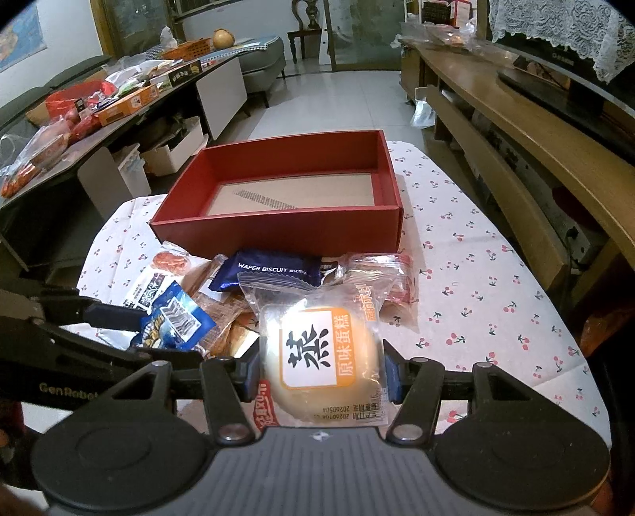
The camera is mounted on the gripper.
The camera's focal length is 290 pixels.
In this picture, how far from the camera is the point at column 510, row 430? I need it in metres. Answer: 0.048 metres
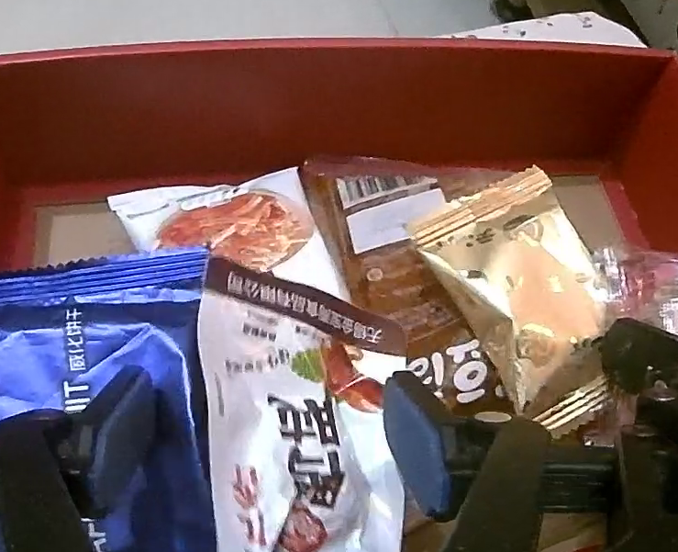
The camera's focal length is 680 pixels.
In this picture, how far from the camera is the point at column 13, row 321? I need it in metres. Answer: 0.162 metres
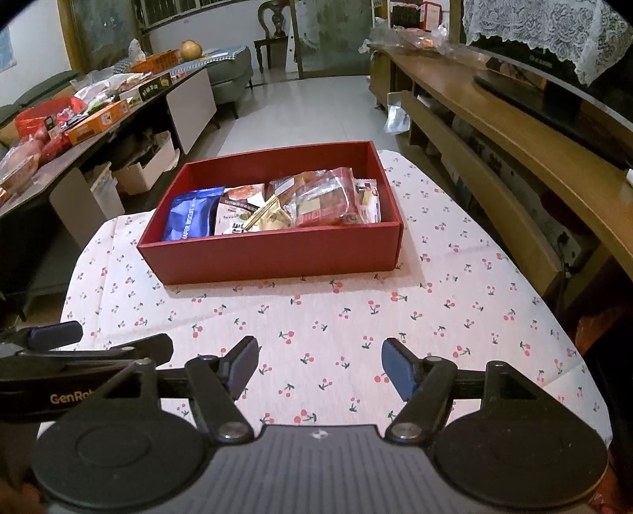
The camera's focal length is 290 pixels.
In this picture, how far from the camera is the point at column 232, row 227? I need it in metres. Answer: 0.333 metres
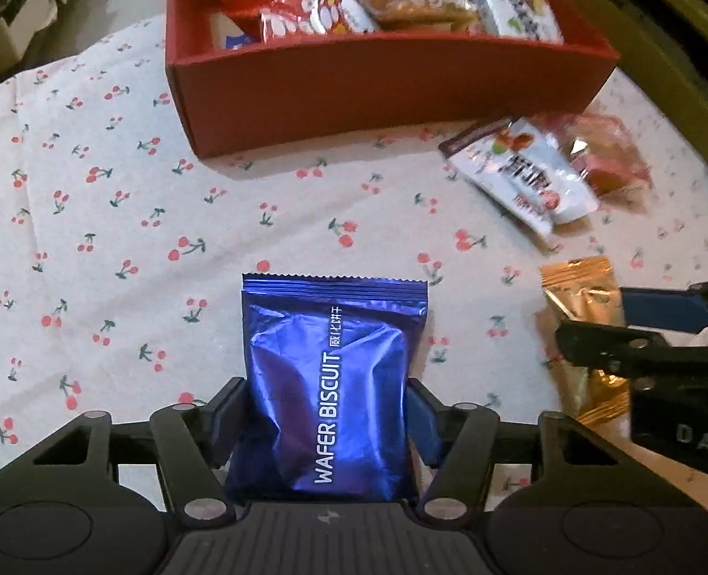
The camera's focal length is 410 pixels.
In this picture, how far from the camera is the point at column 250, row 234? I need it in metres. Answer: 0.194 metres
